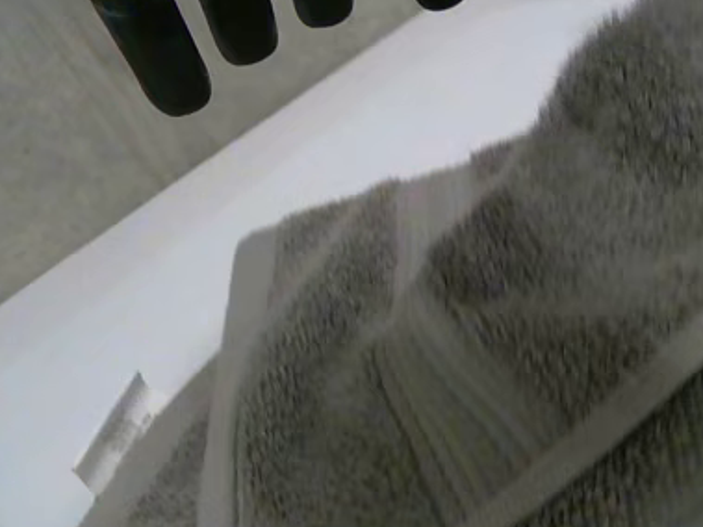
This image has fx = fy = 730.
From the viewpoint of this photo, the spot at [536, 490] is 15.1cm away.
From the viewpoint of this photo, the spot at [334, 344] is 24.0cm away.
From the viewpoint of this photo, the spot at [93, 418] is 33.7cm away.
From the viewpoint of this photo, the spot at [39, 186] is 62.7cm away.
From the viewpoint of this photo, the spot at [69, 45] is 61.6cm away.
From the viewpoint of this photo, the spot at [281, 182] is 48.6cm away.
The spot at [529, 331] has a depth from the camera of 17.6cm.
